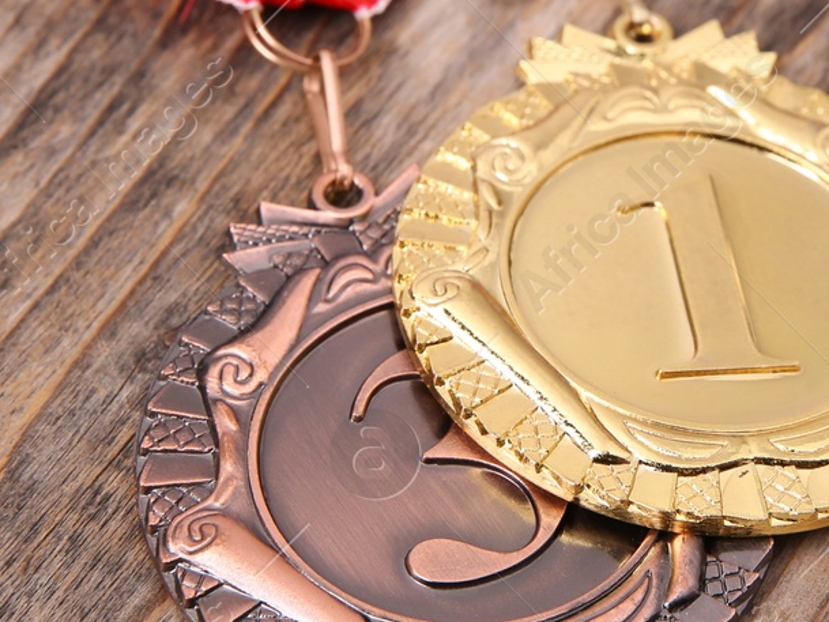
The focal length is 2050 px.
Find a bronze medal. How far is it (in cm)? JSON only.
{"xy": [396, 517], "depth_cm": 16.2}
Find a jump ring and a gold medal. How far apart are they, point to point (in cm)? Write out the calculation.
Jump ring: at (294, 56), depth ≈ 18.9 cm
Gold medal: at (677, 285), depth ≈ 17.1 cm
Difference across the image ≈ 4.1 cm
Depth difference = 18.9 - 17.1 = 1.8 cm
Straight-line distance = √(difference across the image² + depth difference²) = √(4.1² + 1.8²) = 4.5 cm
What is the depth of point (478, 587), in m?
0.16
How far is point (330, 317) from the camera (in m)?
0.17
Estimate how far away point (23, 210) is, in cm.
17.9
